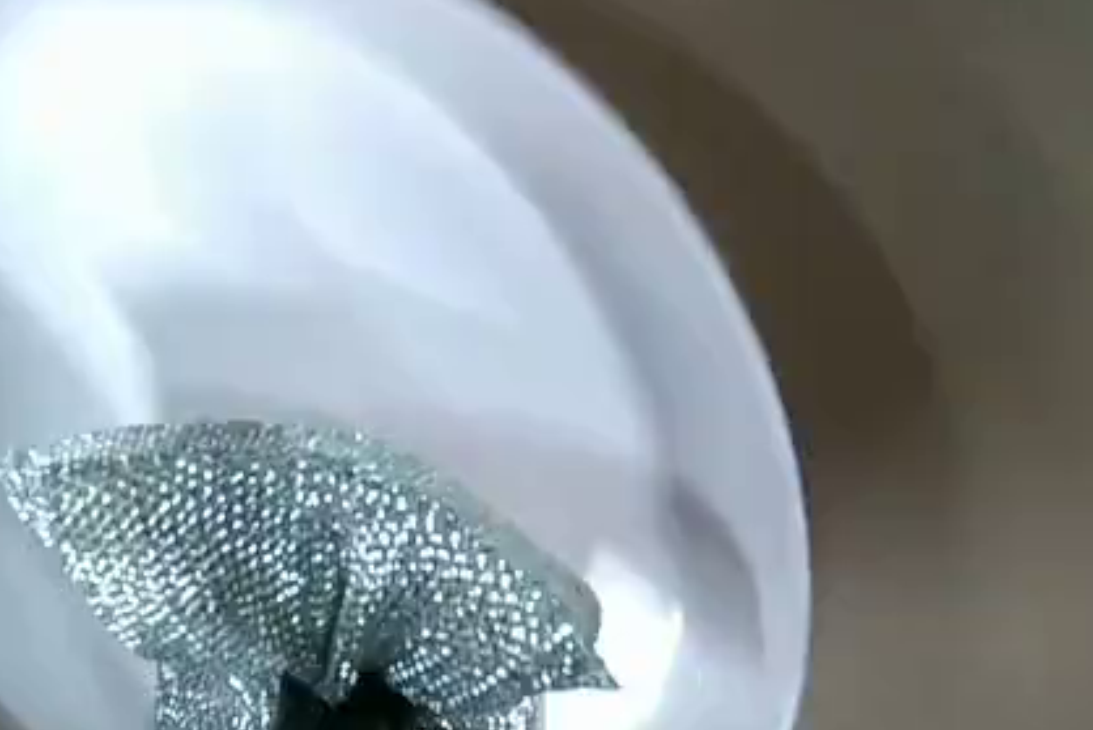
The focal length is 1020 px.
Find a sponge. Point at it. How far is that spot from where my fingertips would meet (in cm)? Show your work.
Where the fingertips would meet: at (342, 720), depth ≈ 15.6 cm
Sponge: at (304, 558), depth ≈ 14.4 cm
Forward = object depth − fingertip depth = 14.4 − 15.6 = -1.2 cm
Right of the fingertips ≈ -0.5 cm
Down from the fingertips ≈ -2.7 cm
Straight-line distance = √(forward² + right² + down²) = √((-1.2)² + (-0.5)² + (-2.7)²) = 3.0 cm
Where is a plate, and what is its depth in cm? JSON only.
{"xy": [239, 260], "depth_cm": 15.2}
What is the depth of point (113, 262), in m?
0.158
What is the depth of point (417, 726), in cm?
14.8
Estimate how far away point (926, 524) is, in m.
0.132
